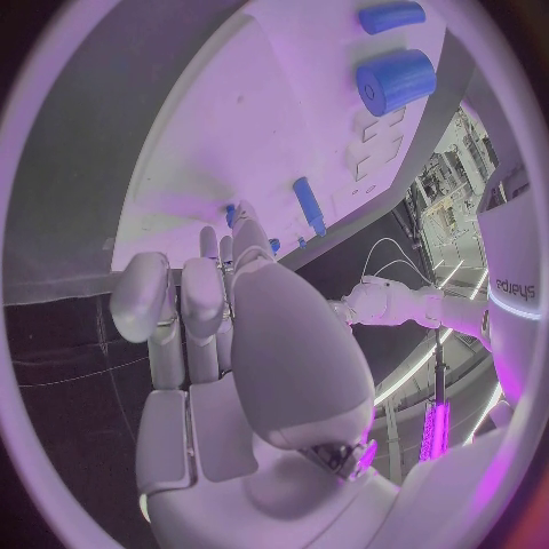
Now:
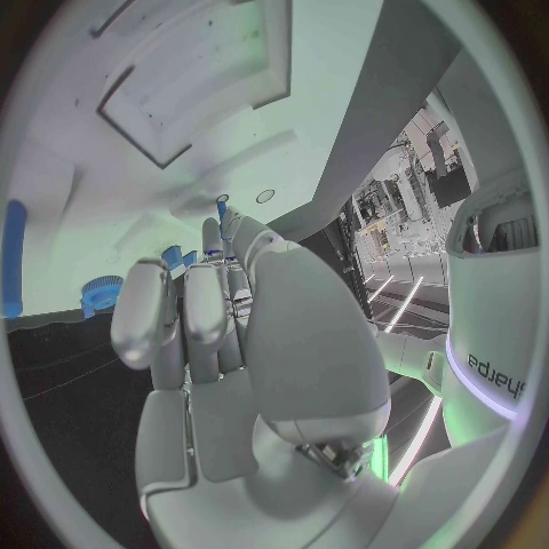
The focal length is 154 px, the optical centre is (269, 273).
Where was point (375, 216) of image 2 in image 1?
[440, 193]
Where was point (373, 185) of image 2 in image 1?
[434, 159]
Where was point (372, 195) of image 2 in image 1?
[434, 169]
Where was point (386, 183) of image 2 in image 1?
[446, 155]
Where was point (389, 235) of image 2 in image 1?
[456, 213]
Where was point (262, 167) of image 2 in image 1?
[372, 175]
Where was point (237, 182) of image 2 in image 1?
[361, 183]
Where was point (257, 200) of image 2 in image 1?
[364, 191]
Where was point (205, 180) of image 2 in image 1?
[351, 182]
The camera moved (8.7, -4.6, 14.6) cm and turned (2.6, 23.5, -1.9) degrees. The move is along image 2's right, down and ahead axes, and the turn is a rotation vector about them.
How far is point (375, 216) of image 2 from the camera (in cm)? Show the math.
Same point in image 1: (440, 193)
Lens distortion: too large to triangulate
Depth ~ 264.1 cm
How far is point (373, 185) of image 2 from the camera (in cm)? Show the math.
Same point in image 1: (434, 159)
Lens distortion: too large to triangulate
Depth ~ 249.9 cm
